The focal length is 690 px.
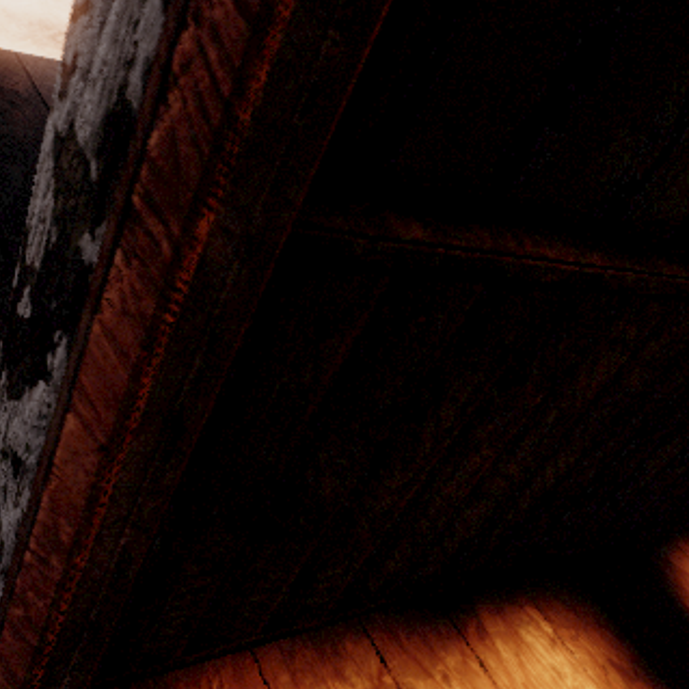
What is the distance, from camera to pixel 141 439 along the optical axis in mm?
633

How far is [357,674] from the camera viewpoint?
1292 mm

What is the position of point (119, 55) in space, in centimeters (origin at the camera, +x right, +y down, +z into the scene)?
(-19, -24, 55)

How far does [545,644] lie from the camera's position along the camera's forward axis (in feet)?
5.21

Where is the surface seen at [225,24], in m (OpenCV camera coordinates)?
(-0.08, -0.20, 0.43)

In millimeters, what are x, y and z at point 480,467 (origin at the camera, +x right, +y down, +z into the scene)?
(219, 209, 1210)

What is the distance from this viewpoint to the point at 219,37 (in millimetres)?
438

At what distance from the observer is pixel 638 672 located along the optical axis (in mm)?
1654

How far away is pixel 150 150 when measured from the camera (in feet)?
1.56

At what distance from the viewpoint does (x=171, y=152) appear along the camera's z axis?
0.48 meters

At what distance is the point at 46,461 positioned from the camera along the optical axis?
0.64 metres

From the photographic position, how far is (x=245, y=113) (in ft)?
1.55

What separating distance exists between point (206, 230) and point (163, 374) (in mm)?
147

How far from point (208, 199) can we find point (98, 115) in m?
0.18
